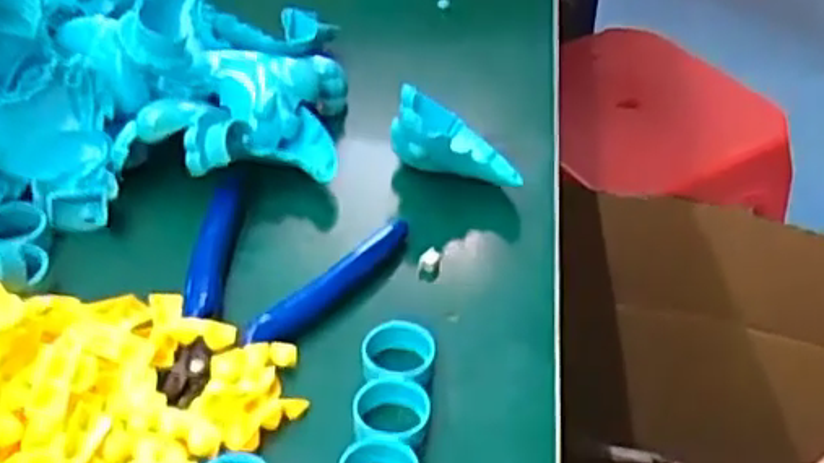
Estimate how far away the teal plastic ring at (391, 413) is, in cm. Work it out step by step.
Opposite edges: (352, 412), (431, 412)
True span ≈ 2.6 cm
Span in the image = 431 − 352 = 79 px
Focal length ≈ 940 px
Distance = focal length × true span / span in the image = 940 × 2.6 / 79 = 30.9 cm
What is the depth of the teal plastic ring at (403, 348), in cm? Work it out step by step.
Opposite edges: (361, 352), (436, 352)
True span ≈ 2.7 cm
Span in the image = 436 − 361 = 75 px
Distance = focal length × true span / span in the image = 940 × 2.7 / 75 = 33.8 cm
